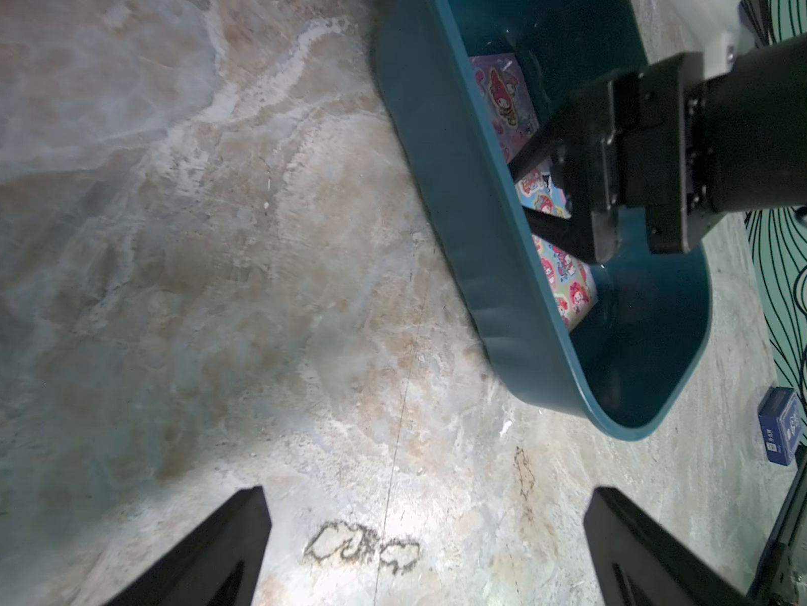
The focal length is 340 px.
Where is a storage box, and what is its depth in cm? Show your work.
Location: (782, 425)
Edge pixels: (776, 387), (785, 465)
Size in the image = √((785 - 776)² + (465 - 387)²) = 79 px
Actual size ≈ 10.1 cm
Distance = focal length × actual size / size in the image = 340 × 10.1 / 79 = 43.5 cm
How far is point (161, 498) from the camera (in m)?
0.12
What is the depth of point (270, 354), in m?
0.14
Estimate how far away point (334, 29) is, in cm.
16.9
